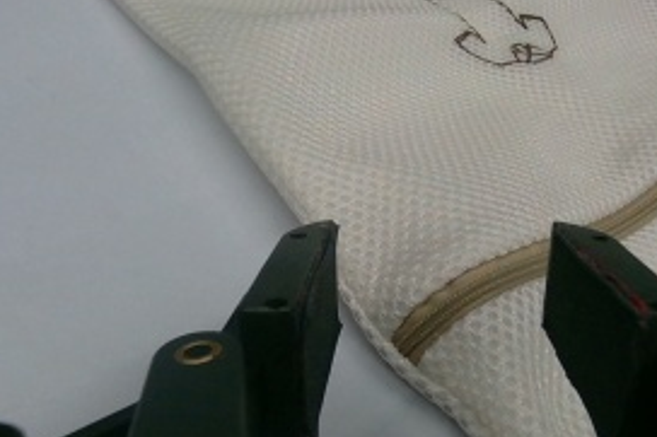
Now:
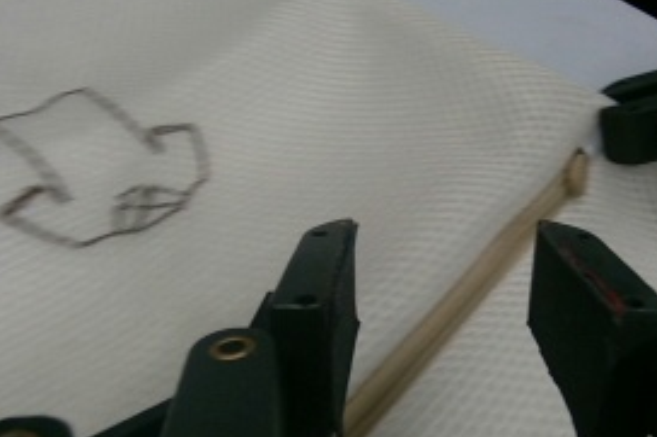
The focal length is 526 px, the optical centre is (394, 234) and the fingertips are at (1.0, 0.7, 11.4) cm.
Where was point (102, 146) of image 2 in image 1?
[495, 18]
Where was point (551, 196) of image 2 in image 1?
out of view
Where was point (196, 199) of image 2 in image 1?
[554, 56]
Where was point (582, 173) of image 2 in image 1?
out of view
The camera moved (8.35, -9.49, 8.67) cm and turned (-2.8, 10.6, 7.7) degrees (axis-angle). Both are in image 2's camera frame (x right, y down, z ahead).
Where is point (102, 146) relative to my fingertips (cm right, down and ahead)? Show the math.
In image 1: (495, 18)
Lens distortion: small
Corrected for the turn = (495, 18) rotated by (2.8, -10.6, -7.7) degrees = (366, -15)
Shift in x = 366 - 102 = 264 px
Pixels from centre = 366 - 394 = -28 px
Depth = (focal length × move right - pixels from centre × move ahead) / shift = (526 × 8.35 - (-28) × 8.67) / 264 = (4392.1 - (-242.76)) / 264 = 4634.86 / 264 = 17.6 cm
Right of the camera = (x - centre x) × depth / focal length = (102 - 394) × 17.6 / 526 = -9.8 cm
Down from the camera = (y - centre y) × depth / focal length = (146 - 234) × 17.6 / 526 = -2.9 cm
Offset = (right, down, depth) - fingertips = (-9.8, -2.9, 17.6) - (1.0, 0.7, 11.4) = (-10.8, -3.6, 6.2) cm
Is that point where the fingertips would close? no
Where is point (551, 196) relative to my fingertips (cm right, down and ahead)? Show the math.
In image 1: out of view, so can't triangulate
Estimated depth ≈ 19.9 cm
Right of the camera = (x - centre x) × depth / focal length = (551 - 394) × 19.9 / 526 = 5.9 cm
Down from the camera = (y - centre y) × depth / focal length = (196 - 234) × 19.9 / 526 = -1.4 cm
Offset = (right, down, depth) - fingertips = (5.9, -1.4, 19.9) - (1.0, 0.7, 11.4) = (4.9, -2.1, 8.5) cm
Is that point where the fingertips would close? no
